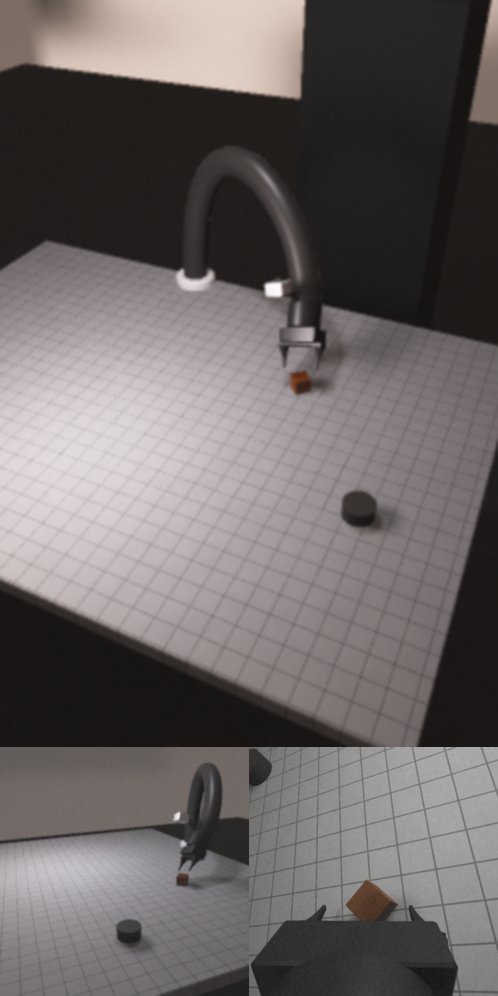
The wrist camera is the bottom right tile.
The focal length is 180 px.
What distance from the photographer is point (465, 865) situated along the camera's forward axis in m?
0.17

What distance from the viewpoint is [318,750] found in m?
0.29

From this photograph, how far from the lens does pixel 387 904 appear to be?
0.15 metres

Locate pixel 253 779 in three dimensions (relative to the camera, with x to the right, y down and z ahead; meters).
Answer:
(-0.203, -0.155, 0.306)

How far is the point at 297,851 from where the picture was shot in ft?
0.81

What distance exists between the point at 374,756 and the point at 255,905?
258 mm

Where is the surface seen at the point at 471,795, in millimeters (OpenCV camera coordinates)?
(101, -78, 185)

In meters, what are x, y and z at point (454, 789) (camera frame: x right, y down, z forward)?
(0.087, -0.088, 0.193)

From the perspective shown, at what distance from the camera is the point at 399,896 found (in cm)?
18.3

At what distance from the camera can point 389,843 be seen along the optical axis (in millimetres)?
202

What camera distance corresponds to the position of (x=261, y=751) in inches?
13.57

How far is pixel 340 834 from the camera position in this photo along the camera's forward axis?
22.9cm

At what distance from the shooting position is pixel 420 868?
0.18 meters

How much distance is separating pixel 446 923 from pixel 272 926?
0.20 m
